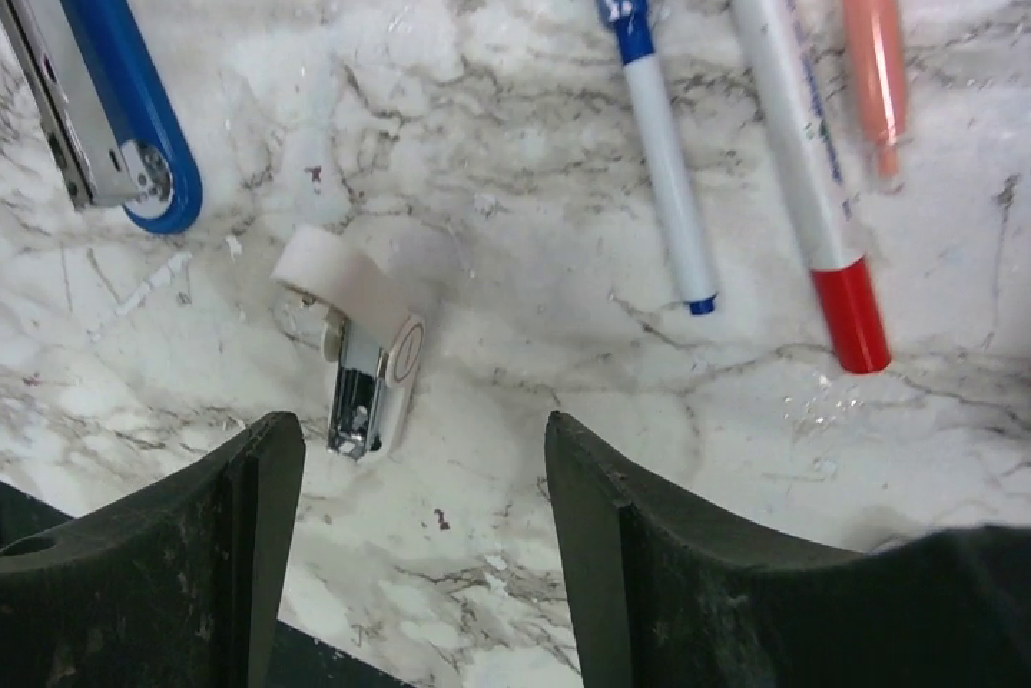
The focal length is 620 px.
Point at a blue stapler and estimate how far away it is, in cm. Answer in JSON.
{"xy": [108, 121], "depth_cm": 21.2}
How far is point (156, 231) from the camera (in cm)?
23.8
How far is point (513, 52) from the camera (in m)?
0.18
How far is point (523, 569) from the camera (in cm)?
23.6
